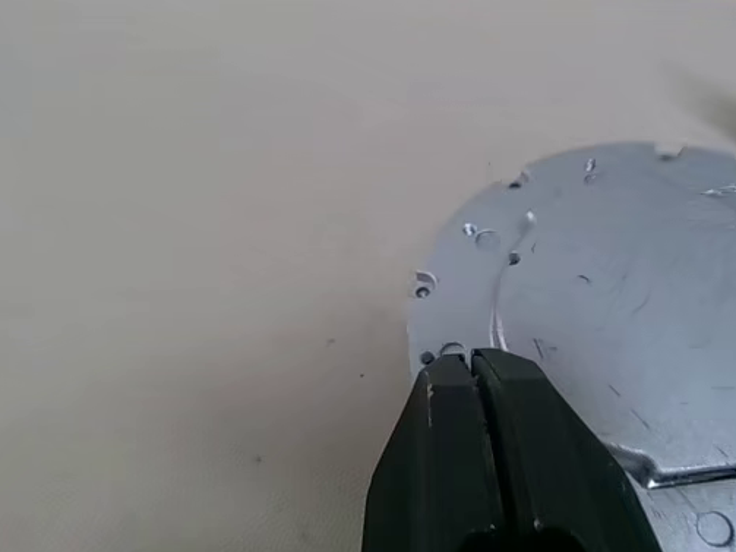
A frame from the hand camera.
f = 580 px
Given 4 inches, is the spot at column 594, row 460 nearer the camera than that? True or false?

True.

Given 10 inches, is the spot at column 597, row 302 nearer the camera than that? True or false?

True.

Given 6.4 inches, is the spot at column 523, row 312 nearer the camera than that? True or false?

True.

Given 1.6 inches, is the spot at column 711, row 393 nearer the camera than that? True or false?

False.

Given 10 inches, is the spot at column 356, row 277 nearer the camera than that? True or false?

True.

